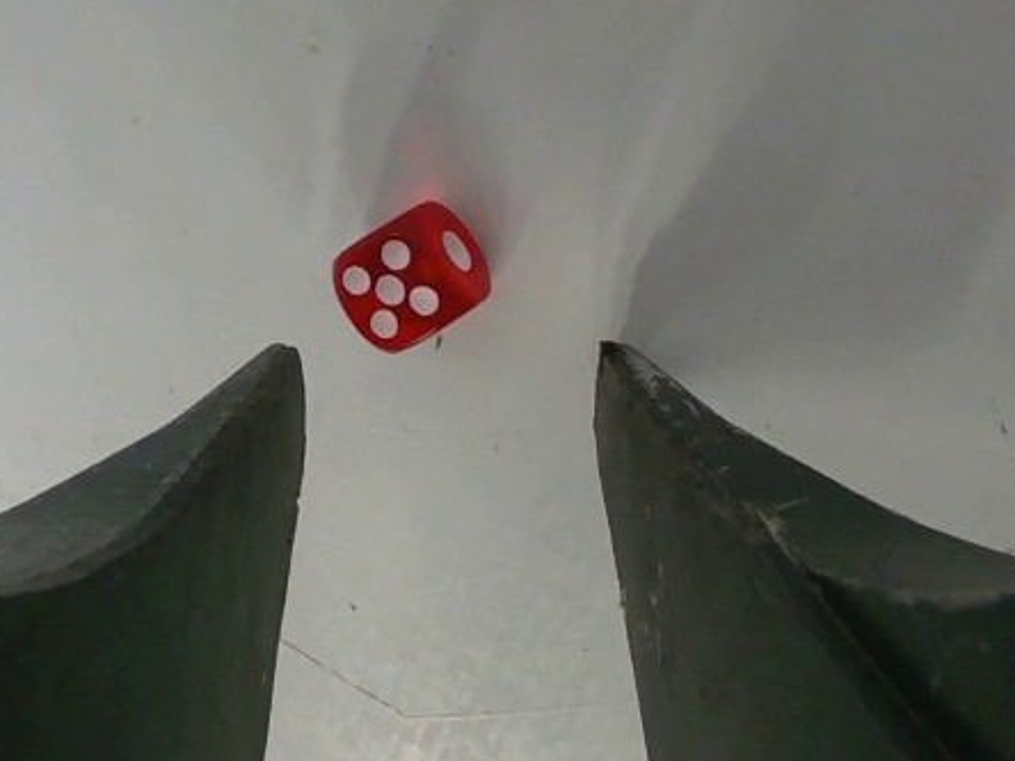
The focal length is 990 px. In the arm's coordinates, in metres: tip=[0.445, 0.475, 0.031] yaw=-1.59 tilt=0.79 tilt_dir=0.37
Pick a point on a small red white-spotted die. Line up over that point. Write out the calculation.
Small red white-spotted die: at (412, 270)
Where the gripper would land: (470, 347)
Gap right in the picture ≈ -0.006 m
Gap up in the picture ≈ 0.013 m
Picture right, in the arm's axes = (cos(yaw), sin(yaw)) = (cos(-1.59), sin(-1.59)) = (-0.019, -1.000)
Picture up, in the arm's axes = (-sin(yaw), cos(yaw)) = (1.000, -0.019)
Move = gap right * picture right + gap up * picture up = -0.006 * (-0.019, -1.000) + 0.013 * (1.000, -0.019) = (0.013, 0.006) m
New position = tip + move = (0.445, 0.475) + (0.013, 0.006) = (0.458, 0.481) m
Length of the move = sqrt(0.013^2 + 0.006^2) = 0.014 m
Lined up before the move (within 0.02 m)? 0.014 < 0.02, so yes
